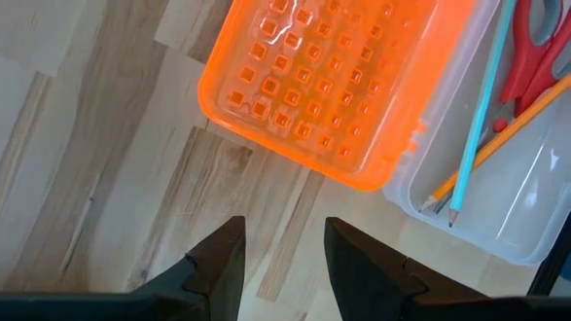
In the wrist view, how should the gripper be shifted to sit in line with the pencil at column 503, row 27 in cm? Format: JSON Count right and down as positive.
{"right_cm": 16.1, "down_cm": -8.1}
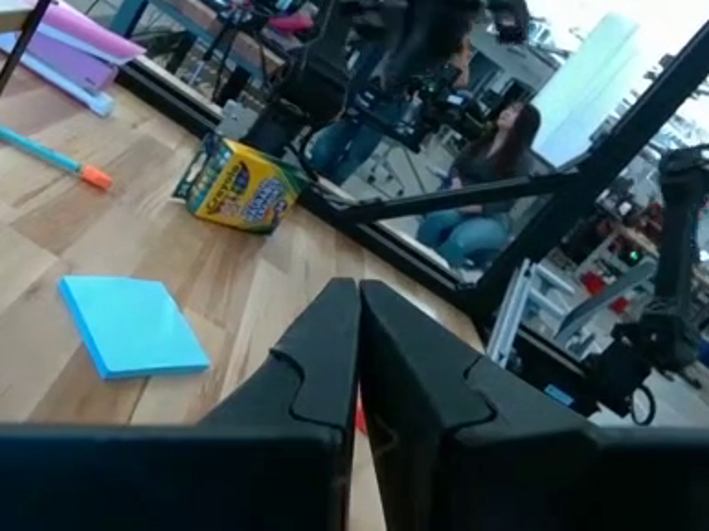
In the wrist view, how should the gripper be shifted to sit in line with the light-blue square notepad in cm? Format: JSON Use signs: + is right and down.
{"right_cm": -11.7, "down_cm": 14.3}
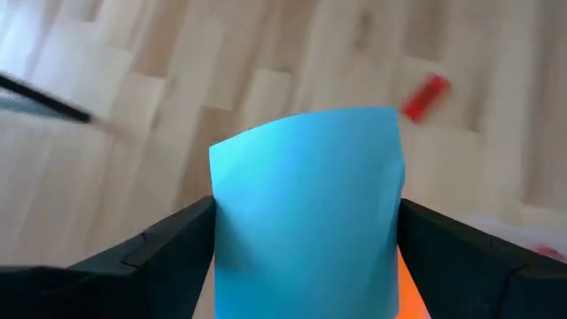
In the wrist view, how should the gripper be shifted to sit in line with the blue notepad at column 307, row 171 in cm? Format: JSON Use signs: + is right and down.
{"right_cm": -0.4, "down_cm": -2.4}
